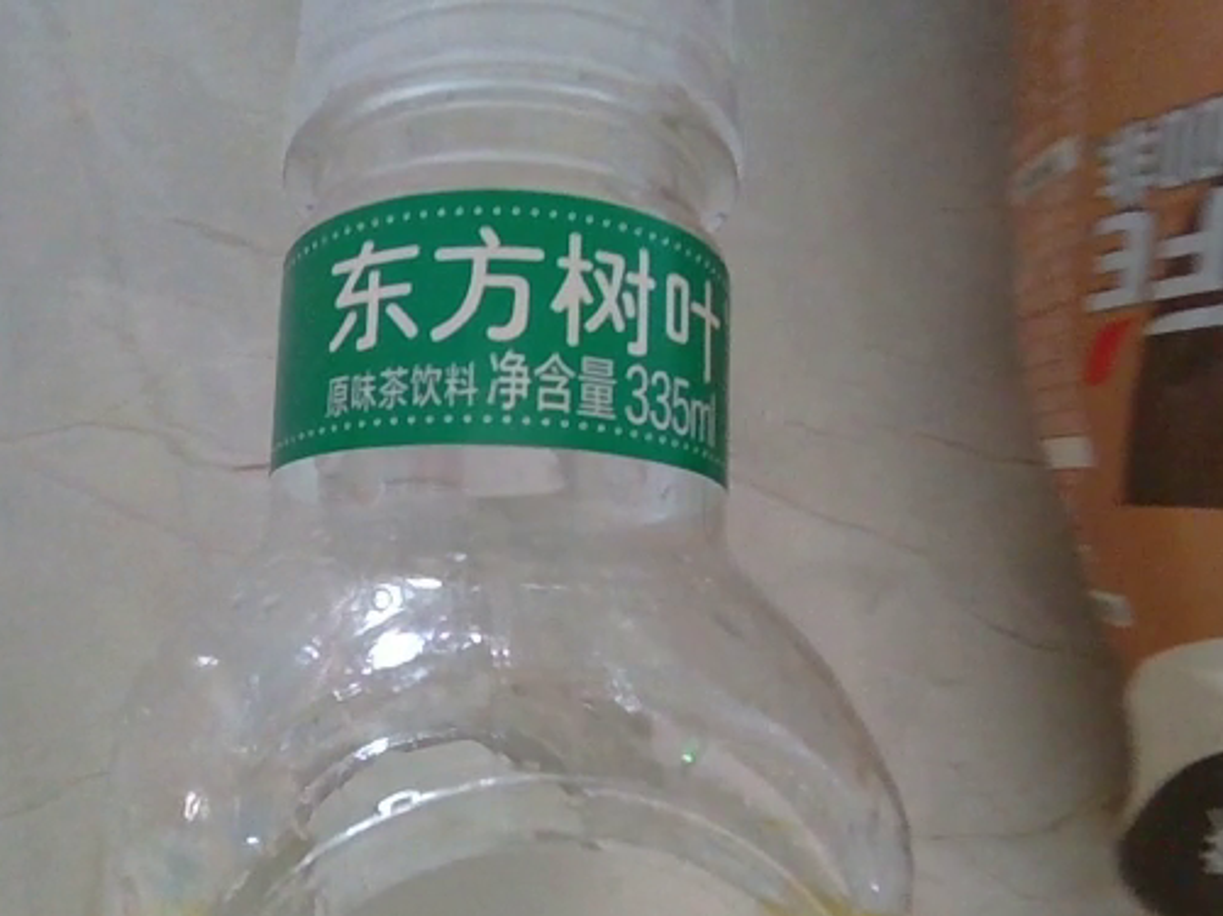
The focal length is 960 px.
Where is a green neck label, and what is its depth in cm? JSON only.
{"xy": [526, 318], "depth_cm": 7.7}
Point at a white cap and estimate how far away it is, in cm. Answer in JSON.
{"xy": [574, 47], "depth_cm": 8.5}
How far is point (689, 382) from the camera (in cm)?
8.2
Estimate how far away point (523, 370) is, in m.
0.08
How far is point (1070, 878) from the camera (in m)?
0.12
